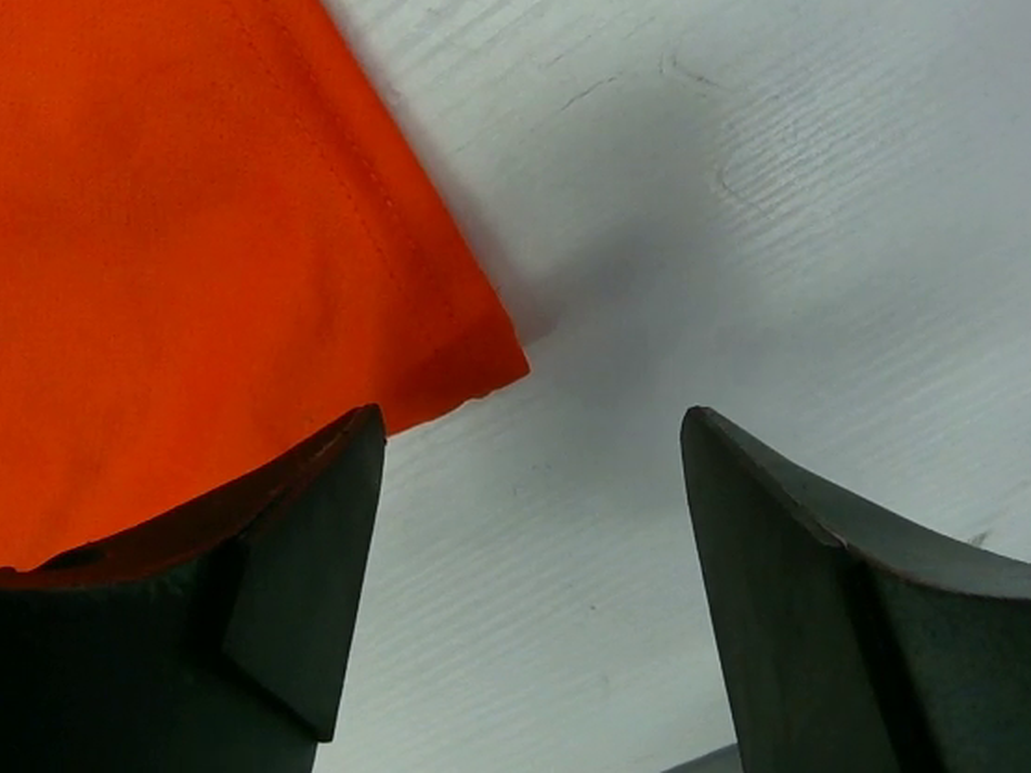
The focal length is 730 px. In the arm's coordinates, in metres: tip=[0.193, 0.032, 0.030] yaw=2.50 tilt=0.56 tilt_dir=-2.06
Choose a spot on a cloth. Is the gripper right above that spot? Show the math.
Cloth: at (199, 253)
Going straight down, the gripper lands at: (542, 384)
Error right in the picture ≈ -0.076 m
Error up in the picture ≈ 0.030 m
Picture right, in the arm's axes = (cos(yaw), sin(yaw)) = (cos(2.50), sin(2.50)) = (-0.801, 0.598)
Picture up, in the arm's axes = (-sin(yaw), cos(yaw)) = (-0.598, -0.801)
Move = error right × picture right + error up × picture up = -0.076 × (-0.801, 0.598) + 0.030 × (-0.598, -0.801) = (0.043, -0.069) m
New position = tip + move = (0.193, 0.032) + (0.043, -0.069) = (0.236, -0.037) m
Length of the move = √(0.043² + (-0.069)²) = 0.081 m
Lined up (within 0.02 m)? 0.081 ≥ 0.02, so no
